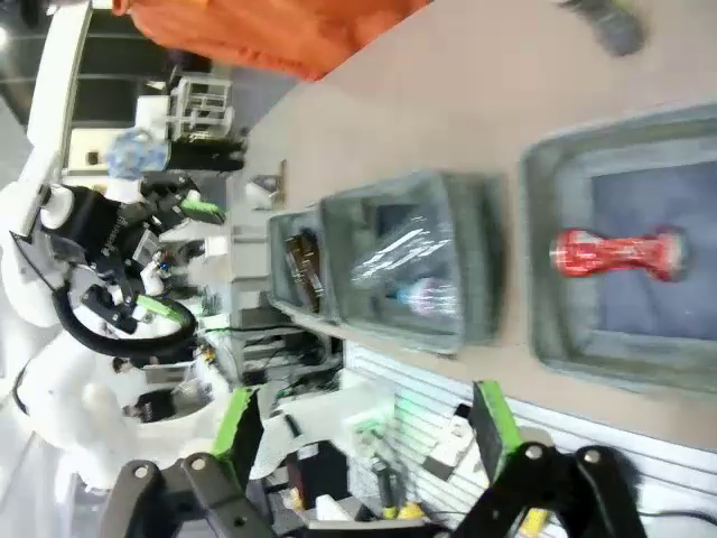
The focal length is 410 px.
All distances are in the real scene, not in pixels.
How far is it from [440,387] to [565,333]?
0.447m

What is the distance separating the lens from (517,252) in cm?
46.4

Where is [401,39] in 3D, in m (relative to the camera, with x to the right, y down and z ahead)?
(0.074, -0.413, 0.615)

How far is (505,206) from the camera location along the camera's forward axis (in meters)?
0.473

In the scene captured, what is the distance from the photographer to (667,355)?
300 millimetres

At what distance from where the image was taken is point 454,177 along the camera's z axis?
433mm

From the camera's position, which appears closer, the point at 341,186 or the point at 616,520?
the point at 616,520

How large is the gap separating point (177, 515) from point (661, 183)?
1.389 ft

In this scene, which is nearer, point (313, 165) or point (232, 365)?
point (313, 165)

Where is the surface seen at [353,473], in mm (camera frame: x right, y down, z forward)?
(-15, 569, 1083)

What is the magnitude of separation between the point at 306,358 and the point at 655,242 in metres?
2.475

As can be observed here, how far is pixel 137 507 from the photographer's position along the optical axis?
7.4 cm

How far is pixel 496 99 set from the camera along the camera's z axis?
0.467 m

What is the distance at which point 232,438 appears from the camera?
0.108 meters

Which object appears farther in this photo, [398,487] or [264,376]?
[264,376]

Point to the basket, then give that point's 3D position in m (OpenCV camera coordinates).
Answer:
(539, 280), at (0.175, 0.003, 0.365)

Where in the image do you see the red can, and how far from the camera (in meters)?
[615, 252], 0.311 meters

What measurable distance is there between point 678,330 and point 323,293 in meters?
0.633

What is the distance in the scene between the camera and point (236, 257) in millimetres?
2299
